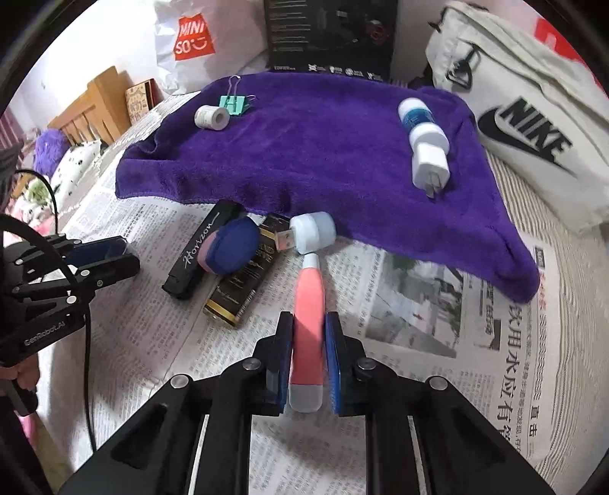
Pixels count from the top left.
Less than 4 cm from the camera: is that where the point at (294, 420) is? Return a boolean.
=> False
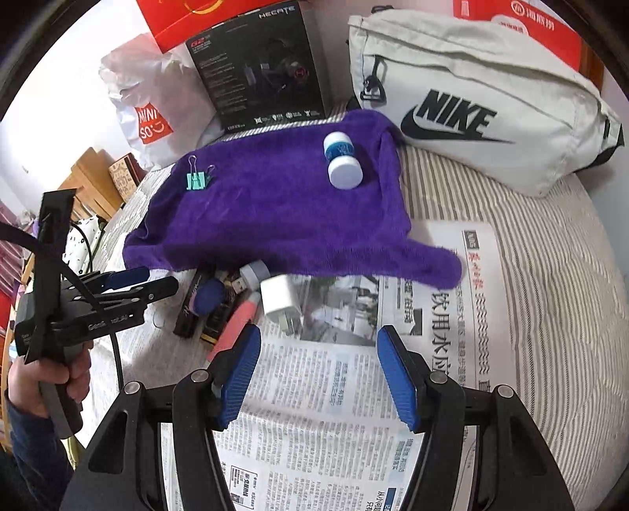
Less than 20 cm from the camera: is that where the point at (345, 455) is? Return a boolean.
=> True
